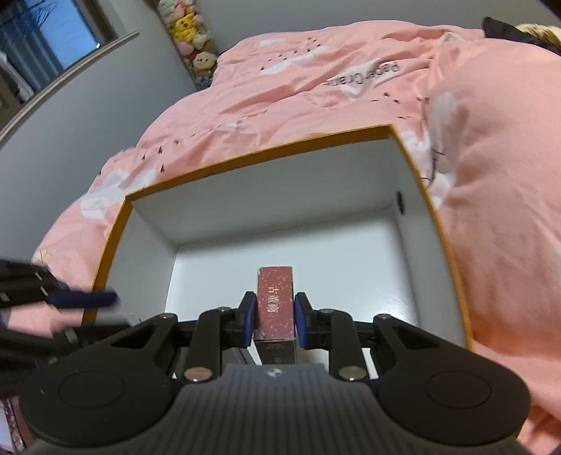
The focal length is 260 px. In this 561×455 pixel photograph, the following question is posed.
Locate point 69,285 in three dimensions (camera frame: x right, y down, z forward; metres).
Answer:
(-0.242, 0.060, 0.230)

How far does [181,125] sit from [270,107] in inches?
8.29

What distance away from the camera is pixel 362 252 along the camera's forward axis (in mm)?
246

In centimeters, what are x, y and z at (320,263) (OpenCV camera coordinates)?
(4.3, 2.9, 25.6)

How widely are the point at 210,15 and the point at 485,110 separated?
1.93 metres

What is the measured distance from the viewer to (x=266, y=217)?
272 millimetres

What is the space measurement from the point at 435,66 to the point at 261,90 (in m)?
0.35

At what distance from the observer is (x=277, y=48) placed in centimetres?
67.5

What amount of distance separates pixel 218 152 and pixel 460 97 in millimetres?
319

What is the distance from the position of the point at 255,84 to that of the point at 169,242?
1.277 feet

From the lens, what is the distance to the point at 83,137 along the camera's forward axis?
0.95 meters

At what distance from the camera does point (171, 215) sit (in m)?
0.28

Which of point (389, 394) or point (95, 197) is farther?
point (95, 197)

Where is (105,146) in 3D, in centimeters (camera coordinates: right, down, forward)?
(-88.1, -44.9, 107.8)

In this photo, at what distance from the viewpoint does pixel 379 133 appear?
18.5 centimetres

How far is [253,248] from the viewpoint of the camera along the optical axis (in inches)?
11.60

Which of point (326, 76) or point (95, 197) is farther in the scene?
point (326, 76)

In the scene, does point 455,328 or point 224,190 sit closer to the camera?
point 455,328

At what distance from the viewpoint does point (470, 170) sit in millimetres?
152

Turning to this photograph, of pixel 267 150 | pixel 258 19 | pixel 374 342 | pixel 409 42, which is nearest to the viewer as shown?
pixel 374 342

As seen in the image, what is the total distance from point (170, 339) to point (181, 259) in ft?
0.87

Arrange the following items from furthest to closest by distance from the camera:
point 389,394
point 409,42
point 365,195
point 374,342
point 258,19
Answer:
point 258,19
point 409,42
point 365,195
point 374,342
point 389,394

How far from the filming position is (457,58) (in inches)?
12.20
